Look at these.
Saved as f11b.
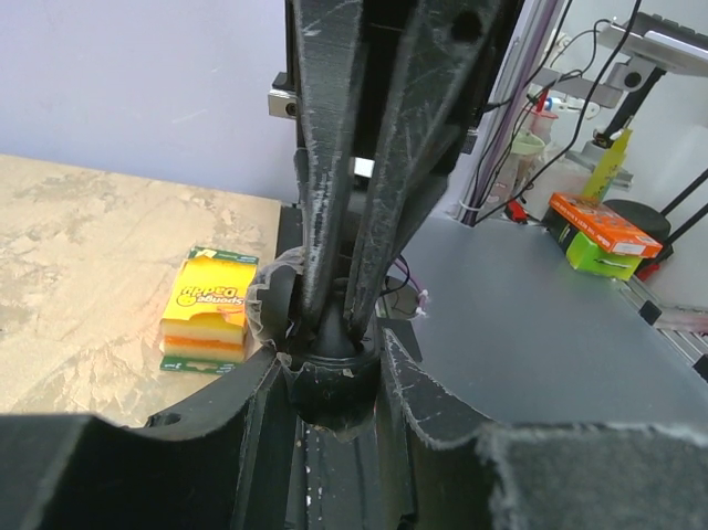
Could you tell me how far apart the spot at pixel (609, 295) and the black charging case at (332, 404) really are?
approx. 70.6 centimeters
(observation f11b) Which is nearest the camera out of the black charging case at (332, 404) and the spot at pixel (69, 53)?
the black charging case at (332, 404)
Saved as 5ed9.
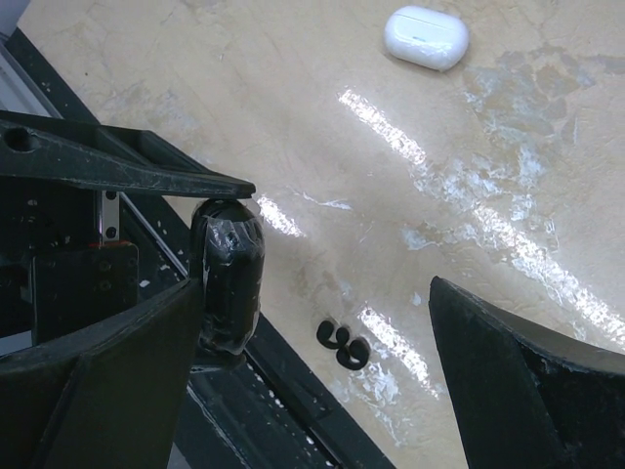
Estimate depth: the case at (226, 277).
approx. 14.8 centimeters
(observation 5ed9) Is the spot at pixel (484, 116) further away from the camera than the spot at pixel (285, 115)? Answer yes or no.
no
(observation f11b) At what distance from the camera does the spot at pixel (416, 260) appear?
approx. 63.0 centimeters
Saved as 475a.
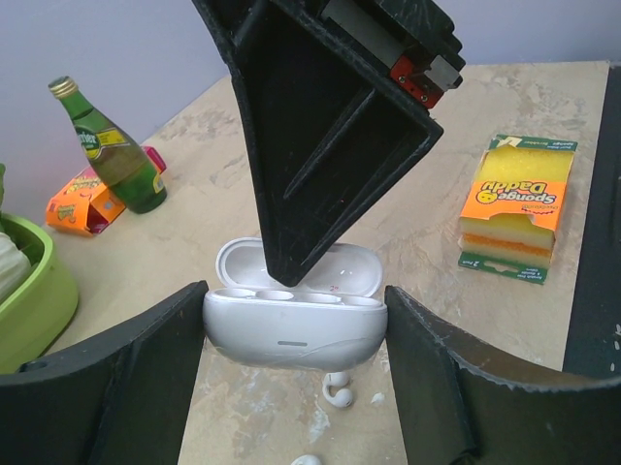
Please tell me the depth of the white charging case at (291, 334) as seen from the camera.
approx. 12.8 centimeters
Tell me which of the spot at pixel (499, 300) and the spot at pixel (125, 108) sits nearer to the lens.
the spot at pixel (499, 300)
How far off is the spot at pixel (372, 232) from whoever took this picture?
approx. 39.1 centimeters
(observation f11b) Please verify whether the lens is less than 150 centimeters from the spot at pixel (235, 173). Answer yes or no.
yes
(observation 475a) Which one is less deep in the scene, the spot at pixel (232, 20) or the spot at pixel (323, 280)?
the spot at pixel (232, 20)
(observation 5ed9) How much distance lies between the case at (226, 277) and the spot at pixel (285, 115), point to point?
approx. 24.1 centimeters
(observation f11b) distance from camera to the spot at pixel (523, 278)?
approx. 66.2 centimeters
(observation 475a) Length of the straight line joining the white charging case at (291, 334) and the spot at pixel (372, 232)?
approx. 27.4 centimeters
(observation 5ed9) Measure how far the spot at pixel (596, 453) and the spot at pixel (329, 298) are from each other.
approx. 26.8 centimeters
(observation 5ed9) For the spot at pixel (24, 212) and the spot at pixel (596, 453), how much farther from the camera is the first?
approx. 9.6 centimeters
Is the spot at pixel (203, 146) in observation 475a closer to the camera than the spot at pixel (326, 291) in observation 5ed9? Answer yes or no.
no
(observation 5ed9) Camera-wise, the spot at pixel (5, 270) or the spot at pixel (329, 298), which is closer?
the spot at pixel (5, 270)
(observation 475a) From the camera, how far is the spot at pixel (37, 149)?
approx. 56.1 centimeters
